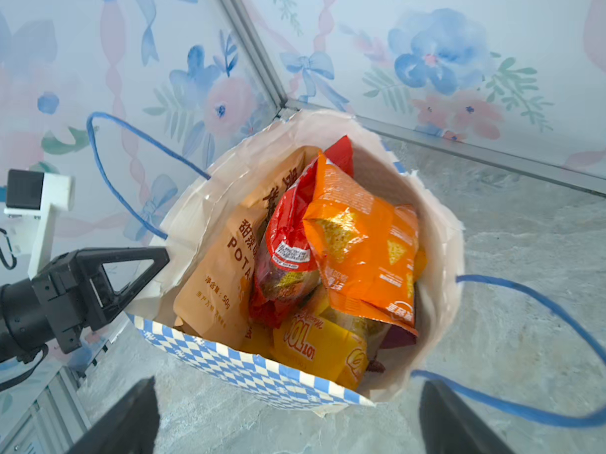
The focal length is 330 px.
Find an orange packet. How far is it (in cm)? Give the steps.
Position in the image: (365, 245)
Edge pixels: (305, 234), (419, 237)
Size in pixels = sqrt((419 - 305)**2 + (237 - 234)**2) = 114 px
True size ~ 10.6 cm
Depth = focal length * true size / size in pixels = 330 * 10.6 / 114 = 30.7 cm
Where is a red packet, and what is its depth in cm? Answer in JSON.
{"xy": [284, 245], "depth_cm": 33.1}
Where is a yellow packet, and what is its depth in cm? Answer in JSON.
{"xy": [323, 348], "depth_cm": 32.0}
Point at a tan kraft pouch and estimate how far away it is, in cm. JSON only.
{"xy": [219, 271], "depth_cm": 31.8}
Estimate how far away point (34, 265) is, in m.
0.29
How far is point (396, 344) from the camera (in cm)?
32.8
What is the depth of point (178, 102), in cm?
67.2
